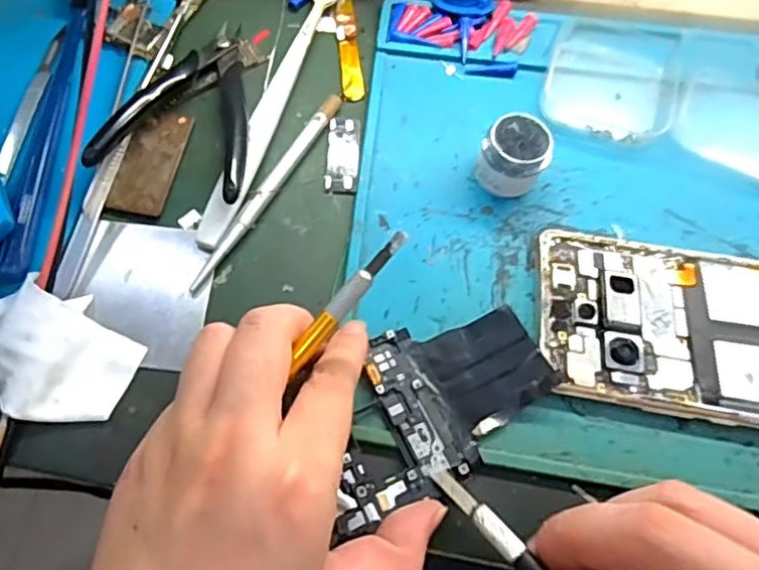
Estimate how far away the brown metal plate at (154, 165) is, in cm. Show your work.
Edges: (170, 112), (134, 217)
Actual size across the view ≈ 5.7 cm
Apparent size = √((170 − 134)² + (217 − 112)²) = 111 px
Focal length ≈ 610 px
Distance = focal length × actual size / apparent size = 610 × 5.7 / 111 = 31.3 cm
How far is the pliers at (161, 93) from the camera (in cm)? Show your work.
Edges: (81, 157), (245, 157)
Actual size across the view ≈ 8.6 cm
Apparent size = 245 − 81 = 164 px
Distance = focal length × actual size / apparent size = 610 × 8.6 / 164 = 32.0 cm
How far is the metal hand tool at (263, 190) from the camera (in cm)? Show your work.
Edges: (337, 95), (190, 294)
Actual size across the view ≈ 12.3 cm
Apparent size = √((337 − 190)² + (294 − 95)²) = 247 px
Distance = focal length × actual size / apparent size = 610 × 12.3 / 247 = 30.4 cm
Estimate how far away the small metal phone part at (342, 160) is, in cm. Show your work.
Edges: (346, 117), (339, 194)
Actual size across the view ≈ 4.0 cm
Apparent size = √((346 − 339)² + (194 − 117)²) = 77 px
Distance = focal length × actual size / apparent size = 610 × 4.0 / 77 = 31.7 cm
